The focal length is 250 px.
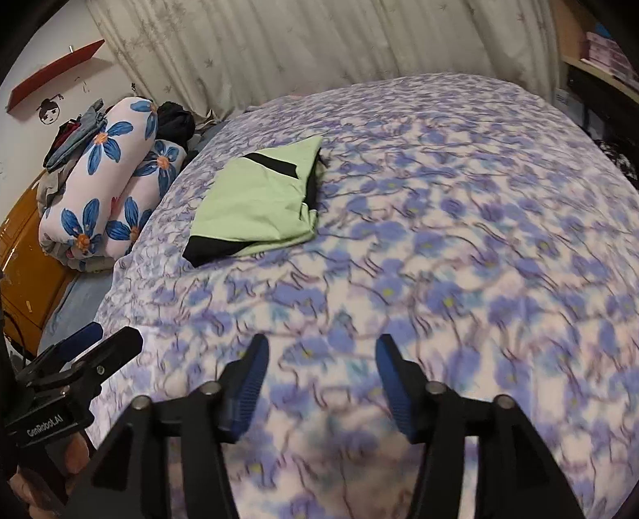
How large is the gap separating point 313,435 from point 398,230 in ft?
0.946

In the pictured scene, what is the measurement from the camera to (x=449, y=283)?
27.2 centimetres

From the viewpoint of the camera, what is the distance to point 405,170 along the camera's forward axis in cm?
42.9

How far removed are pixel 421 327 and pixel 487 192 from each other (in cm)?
27.2

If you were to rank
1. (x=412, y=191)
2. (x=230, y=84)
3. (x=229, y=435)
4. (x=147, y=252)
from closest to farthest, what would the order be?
(x=229, y=435)
(x=412, y=191)
(x=147, y=252)
(x=230, y=84)

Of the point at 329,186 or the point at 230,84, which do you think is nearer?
the point at 329,186

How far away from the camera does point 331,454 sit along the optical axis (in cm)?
18.2

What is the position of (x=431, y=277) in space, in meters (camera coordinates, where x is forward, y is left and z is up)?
(0.286, -0.137, -0.021)

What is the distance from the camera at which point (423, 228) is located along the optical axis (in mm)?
338

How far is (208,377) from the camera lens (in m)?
0.282

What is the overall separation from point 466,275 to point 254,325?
11.03 inches

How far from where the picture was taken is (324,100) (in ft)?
2.915

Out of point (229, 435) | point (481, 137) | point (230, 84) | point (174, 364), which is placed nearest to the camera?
point (229, 435)

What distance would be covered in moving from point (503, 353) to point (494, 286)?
0.284 feet

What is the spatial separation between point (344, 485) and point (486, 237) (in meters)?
0.346

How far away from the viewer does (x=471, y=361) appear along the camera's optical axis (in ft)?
0.669

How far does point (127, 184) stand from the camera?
2.158ft

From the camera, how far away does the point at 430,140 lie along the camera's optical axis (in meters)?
0.476

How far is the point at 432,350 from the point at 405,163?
1.181 feet

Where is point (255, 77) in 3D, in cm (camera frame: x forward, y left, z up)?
(108.5, 35.0, 101.5)

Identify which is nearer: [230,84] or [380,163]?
[380,163]

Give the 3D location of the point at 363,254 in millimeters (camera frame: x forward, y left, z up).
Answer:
(343, -60, 8)

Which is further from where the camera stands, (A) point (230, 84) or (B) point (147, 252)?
(A) point (230, 84)
